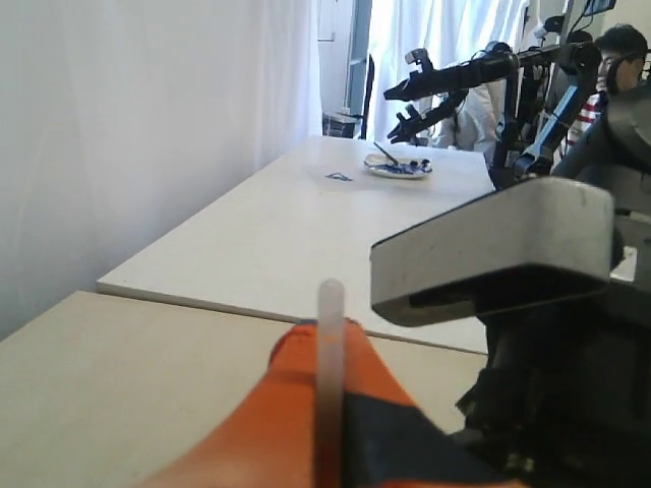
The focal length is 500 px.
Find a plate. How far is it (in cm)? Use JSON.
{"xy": [376, 163], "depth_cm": 181.6}
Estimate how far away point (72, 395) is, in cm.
64.0
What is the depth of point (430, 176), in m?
1.750
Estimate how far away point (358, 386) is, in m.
0.086
